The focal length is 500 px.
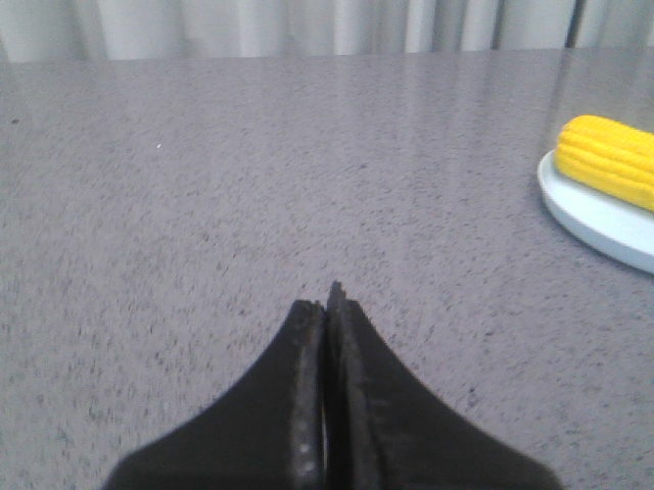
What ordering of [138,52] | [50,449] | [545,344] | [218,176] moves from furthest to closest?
[138,52], [218,176], [545,344], [50,449]

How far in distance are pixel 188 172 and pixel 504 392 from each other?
0.978ft

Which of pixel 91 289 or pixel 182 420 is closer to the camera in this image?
pixel 182 420

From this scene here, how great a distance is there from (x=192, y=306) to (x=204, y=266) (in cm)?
3.6

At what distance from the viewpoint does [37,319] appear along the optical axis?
0.919 ft

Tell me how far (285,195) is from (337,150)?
92 mm

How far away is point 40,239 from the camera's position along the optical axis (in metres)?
0.342

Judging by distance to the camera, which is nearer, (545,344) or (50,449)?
(50,449)

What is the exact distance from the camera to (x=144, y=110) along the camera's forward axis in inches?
21.09

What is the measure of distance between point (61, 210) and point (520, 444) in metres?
0.335

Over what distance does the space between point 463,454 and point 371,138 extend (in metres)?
0.435

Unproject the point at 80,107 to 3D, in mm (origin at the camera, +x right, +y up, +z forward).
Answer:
(-267, 124, 544)

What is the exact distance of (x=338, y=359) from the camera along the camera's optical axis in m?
0.099

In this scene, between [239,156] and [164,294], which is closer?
[164,294]

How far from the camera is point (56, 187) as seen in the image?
1.316ft

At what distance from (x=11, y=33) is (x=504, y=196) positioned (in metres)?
0.642

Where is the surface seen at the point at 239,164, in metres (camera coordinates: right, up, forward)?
(-0.076, 0.050, 0.433)

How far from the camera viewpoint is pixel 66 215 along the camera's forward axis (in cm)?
36.6

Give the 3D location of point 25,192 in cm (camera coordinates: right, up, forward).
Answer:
(-23.6, 2.3, 39.3)

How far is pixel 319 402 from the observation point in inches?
3.13

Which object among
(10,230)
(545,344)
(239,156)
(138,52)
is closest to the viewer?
(545,344)

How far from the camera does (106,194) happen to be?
39.1 centimetres

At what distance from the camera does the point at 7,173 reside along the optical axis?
42.1 cm
